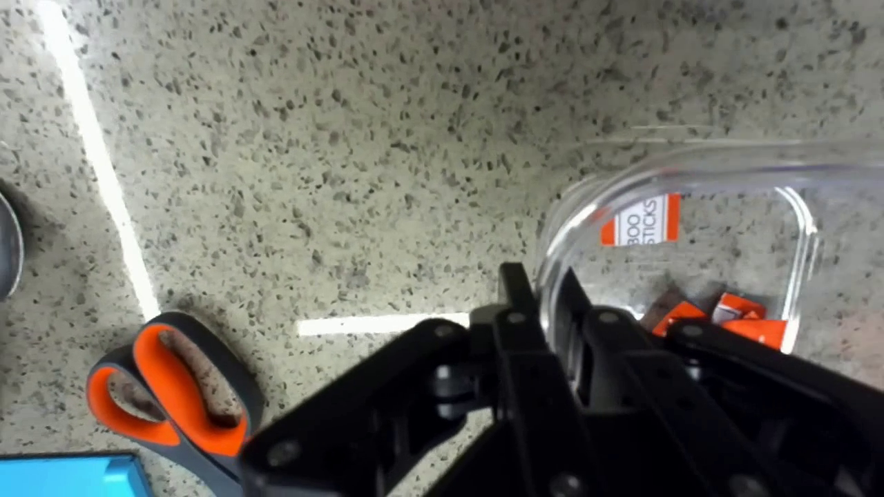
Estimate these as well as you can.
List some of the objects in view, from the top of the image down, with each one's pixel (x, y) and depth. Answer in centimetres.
- small orange box: [655, 220], 19.5 cm
- round metal bowl: [12, 244], 21.1 cm
- small orange box: [730, 306], 20.5 cm
- orange and gray scissors: [187, 435], 23.1 cm

